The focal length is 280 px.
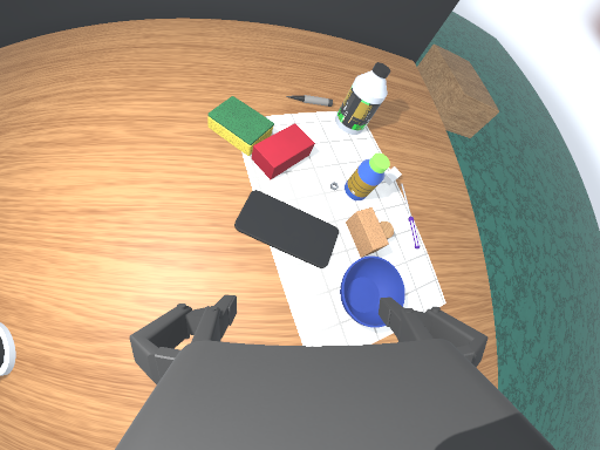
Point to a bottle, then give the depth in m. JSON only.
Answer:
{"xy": [367, 177], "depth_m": 0.421}

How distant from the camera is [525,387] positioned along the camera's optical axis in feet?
3.653

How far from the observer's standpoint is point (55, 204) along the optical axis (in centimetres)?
34.0

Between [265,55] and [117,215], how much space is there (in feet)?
1.604

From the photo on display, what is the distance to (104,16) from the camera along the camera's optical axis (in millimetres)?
498

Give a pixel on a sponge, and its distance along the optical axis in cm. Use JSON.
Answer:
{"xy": [239, 124], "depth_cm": 43.7}

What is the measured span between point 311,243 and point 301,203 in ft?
0.236

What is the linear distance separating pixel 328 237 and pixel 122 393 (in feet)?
1.291

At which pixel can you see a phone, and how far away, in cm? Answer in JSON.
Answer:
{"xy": [287, 229], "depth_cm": 42.3}

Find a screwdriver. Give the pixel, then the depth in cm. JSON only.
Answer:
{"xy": [411, 225], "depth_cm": 48.6}

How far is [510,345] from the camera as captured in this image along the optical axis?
3.898 feet

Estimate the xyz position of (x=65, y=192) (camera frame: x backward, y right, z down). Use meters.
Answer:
(-0.352, -0.400, -0.055)

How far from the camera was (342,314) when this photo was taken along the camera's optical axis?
0.403m

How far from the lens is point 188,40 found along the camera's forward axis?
547 millimetres

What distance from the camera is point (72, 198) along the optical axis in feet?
1.157

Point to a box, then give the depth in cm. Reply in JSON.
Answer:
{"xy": [366, 232], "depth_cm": 41.2}

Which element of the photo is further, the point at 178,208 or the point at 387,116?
the point at 387,116

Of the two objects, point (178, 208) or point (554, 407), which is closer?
point (178, 208)

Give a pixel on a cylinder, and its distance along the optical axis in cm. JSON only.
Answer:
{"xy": [387, 229], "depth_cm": 45.1}

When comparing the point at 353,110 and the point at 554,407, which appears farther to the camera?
the point at 554,407

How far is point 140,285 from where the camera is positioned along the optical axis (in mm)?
343

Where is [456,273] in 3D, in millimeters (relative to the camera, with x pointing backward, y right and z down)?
(-488, 312, 97)

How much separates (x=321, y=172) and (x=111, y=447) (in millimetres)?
570
